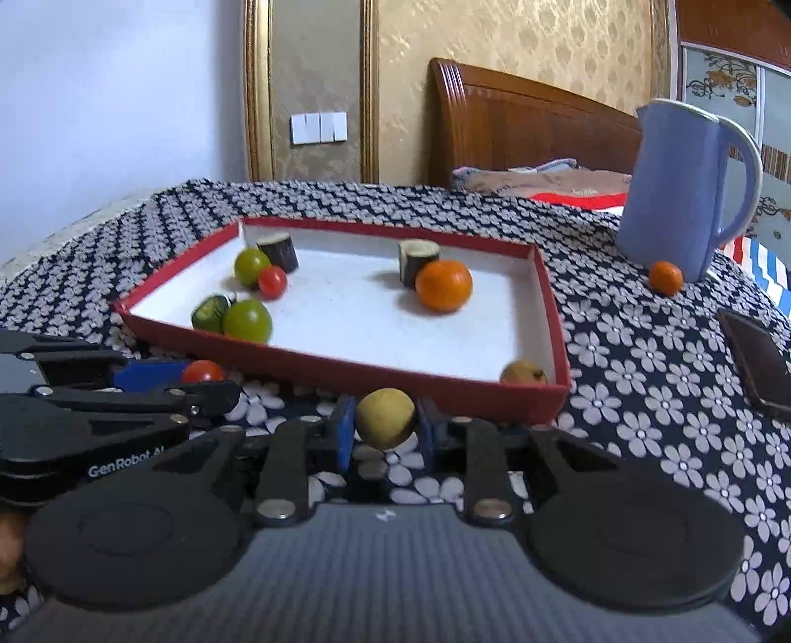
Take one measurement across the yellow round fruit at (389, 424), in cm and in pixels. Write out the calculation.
Physical size ≈ 2.2 cm
Endpoints: (371, 392), (400, 443)
Size in pixels = √((400 - 371)² + (443 - 392)²) = 59 px
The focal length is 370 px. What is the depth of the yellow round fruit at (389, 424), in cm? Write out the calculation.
Distance = focal length · physical size / size in pixels = 370 · 2.2 / 59 = 13.8 cm
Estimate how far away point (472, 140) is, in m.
1.17
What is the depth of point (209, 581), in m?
0.04
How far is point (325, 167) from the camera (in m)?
1.07
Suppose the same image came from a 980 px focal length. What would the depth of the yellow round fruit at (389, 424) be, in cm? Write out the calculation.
Distance = focal length · physical size / size in pixels = 980 · 2.2 / 59 = 36.5 cm
